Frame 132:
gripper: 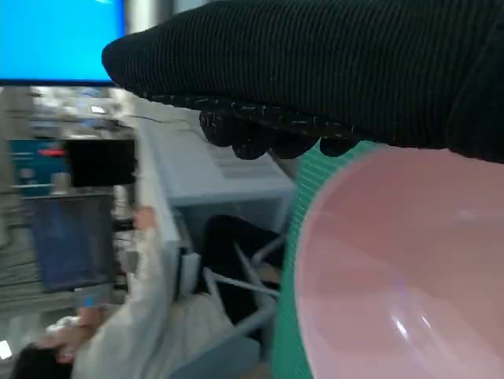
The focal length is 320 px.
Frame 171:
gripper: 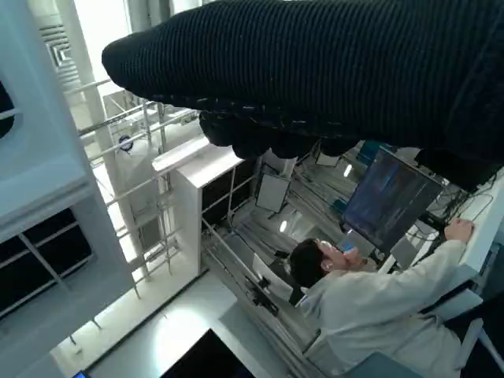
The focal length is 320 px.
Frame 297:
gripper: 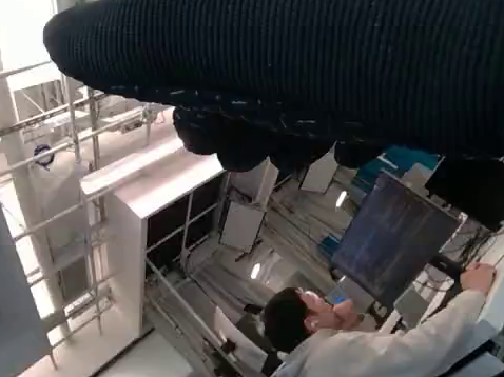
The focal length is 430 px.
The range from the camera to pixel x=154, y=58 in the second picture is 3 inches.
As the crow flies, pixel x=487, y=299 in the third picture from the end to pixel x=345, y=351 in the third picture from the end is 3 inches.
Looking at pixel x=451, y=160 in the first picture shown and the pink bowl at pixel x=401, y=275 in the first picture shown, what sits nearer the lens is pixel x=451, y=160 in the first picture shown.
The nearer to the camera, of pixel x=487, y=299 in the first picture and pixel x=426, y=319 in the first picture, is pixel x=487, y=299 in the first picture.
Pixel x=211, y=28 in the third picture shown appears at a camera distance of 3 inches.
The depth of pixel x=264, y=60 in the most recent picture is 3 inches.
